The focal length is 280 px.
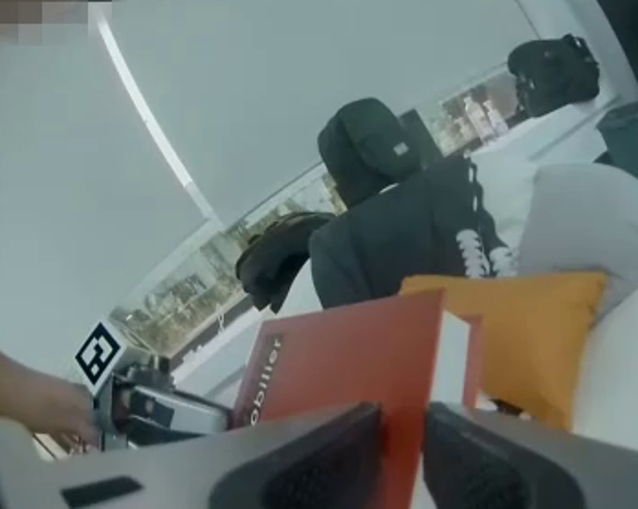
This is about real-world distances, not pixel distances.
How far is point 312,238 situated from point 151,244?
71.2 cm

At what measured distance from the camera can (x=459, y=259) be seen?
477 mm

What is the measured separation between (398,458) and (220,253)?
48.47 inches

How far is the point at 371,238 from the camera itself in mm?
612

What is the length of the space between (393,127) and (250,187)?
53.9 cm

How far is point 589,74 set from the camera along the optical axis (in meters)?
0.673

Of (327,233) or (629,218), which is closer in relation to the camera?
(629,218)

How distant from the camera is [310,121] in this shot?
98.1 centimetres

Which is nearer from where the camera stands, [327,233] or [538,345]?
[538,345]

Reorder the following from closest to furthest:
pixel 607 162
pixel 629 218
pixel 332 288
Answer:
pixel 629 218 → pixel 332 288 → pixel 607 162

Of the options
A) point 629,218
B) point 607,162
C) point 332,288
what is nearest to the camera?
point 629,218

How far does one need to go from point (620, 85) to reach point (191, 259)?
7.253 feet

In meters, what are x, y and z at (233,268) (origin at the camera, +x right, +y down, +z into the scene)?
(-0.372, 0.057, 1.240)

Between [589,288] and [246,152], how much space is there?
1046 mm

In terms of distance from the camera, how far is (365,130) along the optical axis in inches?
32.03

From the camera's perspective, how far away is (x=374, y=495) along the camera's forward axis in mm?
93

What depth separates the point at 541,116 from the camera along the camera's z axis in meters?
0.847

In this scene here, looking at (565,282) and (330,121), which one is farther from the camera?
(330,121)

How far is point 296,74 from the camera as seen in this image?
956mm

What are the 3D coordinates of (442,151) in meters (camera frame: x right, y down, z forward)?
(0.500, -0.450, 1.053)

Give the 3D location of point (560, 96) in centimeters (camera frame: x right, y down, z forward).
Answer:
(90.7, -67.4, 75.1)

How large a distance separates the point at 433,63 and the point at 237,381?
1406 millimetres

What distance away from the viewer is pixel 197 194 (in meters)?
1.023
